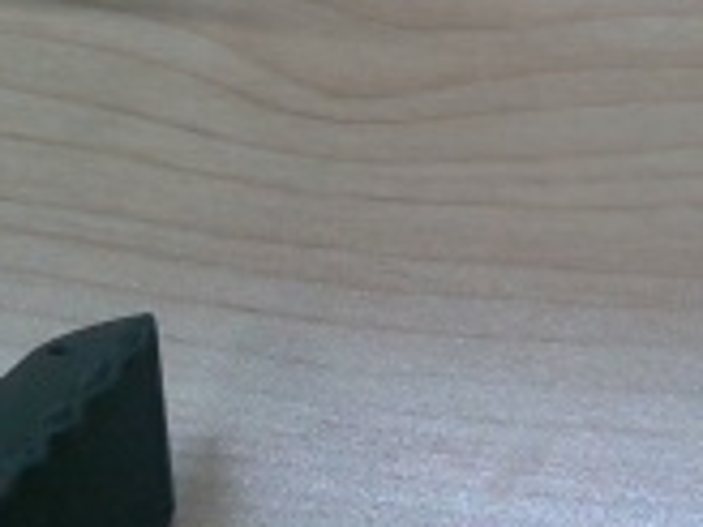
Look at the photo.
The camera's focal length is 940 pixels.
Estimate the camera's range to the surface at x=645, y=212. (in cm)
12.2 cm
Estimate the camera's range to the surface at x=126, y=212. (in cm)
13.1 cm
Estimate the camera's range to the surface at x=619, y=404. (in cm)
10.9 cm
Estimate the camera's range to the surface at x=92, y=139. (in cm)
13.8 cm
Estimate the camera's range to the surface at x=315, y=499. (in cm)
10.7 cm
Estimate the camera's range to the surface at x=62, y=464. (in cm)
6.6 cm
